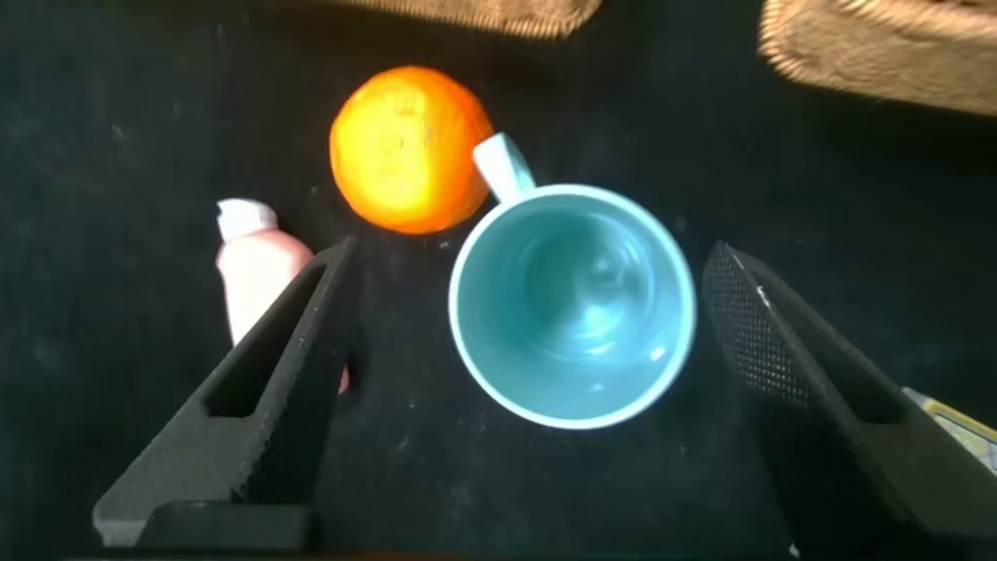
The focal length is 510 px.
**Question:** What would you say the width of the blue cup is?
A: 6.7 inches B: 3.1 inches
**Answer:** B

